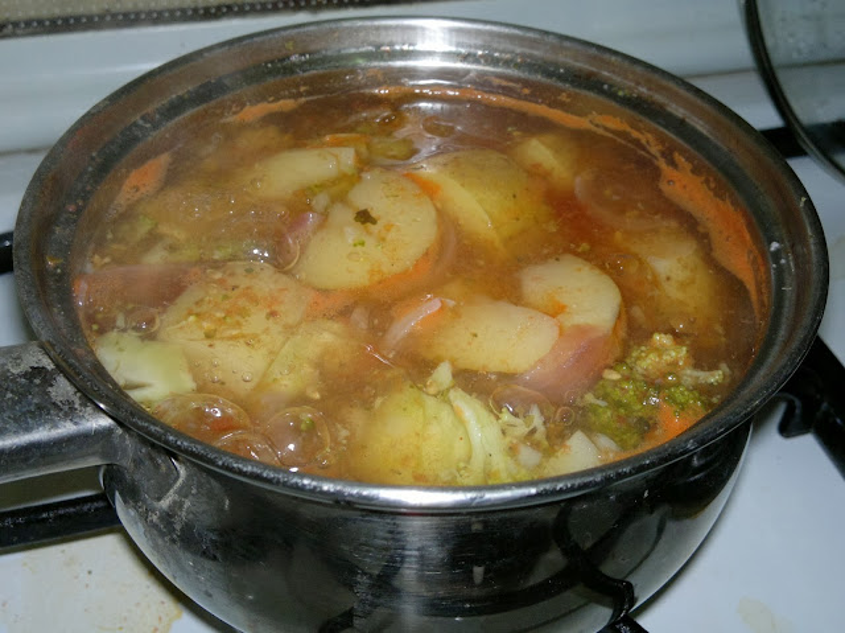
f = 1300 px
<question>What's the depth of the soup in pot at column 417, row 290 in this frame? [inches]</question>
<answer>13.3 inches</answer>
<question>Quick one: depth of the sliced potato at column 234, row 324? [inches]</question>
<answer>12.7 inches</answer>
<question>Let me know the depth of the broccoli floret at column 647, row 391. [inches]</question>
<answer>12.5 inches</answer>
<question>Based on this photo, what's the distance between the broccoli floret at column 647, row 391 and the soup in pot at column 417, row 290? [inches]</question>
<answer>2.6 inches</answer>
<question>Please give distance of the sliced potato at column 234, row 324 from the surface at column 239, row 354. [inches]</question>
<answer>0.4 inches</answer>
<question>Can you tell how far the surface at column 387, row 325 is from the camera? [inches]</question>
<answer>13.0 inches</answer>
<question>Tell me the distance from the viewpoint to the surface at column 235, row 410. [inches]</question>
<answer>12.1 inches</answer>
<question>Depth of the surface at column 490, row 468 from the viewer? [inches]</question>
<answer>11.8 inches</answer>
